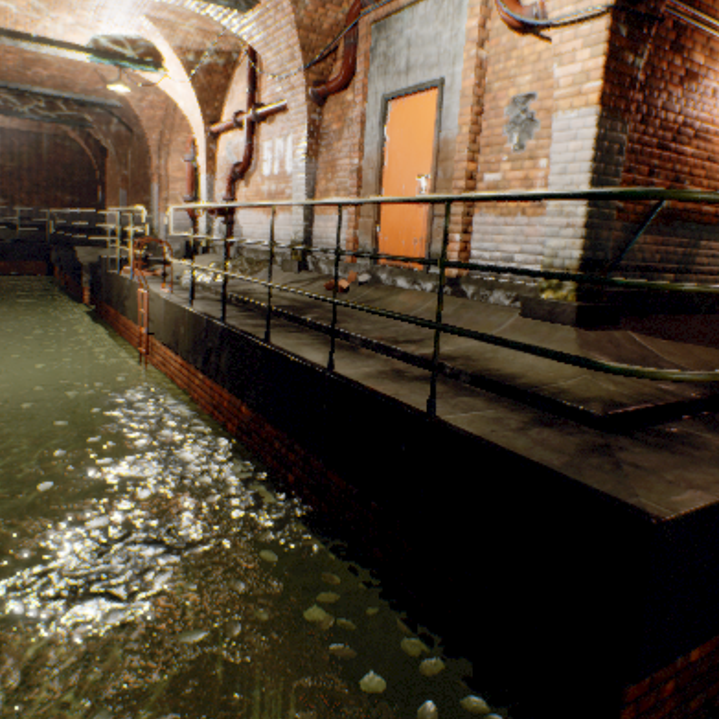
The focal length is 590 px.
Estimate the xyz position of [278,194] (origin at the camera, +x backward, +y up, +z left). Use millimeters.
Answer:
(-10537, 3053, 1451)

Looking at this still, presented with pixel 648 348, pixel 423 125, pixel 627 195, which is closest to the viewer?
pixel 627 195

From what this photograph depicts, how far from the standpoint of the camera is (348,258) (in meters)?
8.28

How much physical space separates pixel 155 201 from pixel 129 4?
8.04m

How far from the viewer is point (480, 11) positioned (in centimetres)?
582

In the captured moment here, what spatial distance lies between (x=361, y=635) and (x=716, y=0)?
22.2ft

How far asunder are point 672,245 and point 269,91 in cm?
778

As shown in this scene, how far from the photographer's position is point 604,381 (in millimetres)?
4177

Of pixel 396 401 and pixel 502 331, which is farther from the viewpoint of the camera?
pixel 502 331

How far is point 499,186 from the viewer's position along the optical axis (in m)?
5.98

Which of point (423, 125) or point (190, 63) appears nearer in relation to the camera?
point (423, 125)

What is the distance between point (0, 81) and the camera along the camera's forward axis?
14.9m

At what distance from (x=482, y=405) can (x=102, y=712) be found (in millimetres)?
2618

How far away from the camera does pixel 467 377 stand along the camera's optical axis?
444cm

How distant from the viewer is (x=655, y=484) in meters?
2.75

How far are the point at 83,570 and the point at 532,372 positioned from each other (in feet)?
29.4

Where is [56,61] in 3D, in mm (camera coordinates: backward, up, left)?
(-13894, 7246, 7296)

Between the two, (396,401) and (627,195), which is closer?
(627,195)

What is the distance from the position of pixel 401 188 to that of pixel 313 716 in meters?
5.66

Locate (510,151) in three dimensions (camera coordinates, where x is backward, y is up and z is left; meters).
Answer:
(-5.82, 2.14, -1.54)

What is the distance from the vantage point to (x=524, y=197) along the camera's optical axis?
285 cm

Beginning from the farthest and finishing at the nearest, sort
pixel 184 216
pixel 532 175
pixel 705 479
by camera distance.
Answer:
pixel 184 216 → pixel 532 175 → pixel 705 479

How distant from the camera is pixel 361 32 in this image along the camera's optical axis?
7.67 m
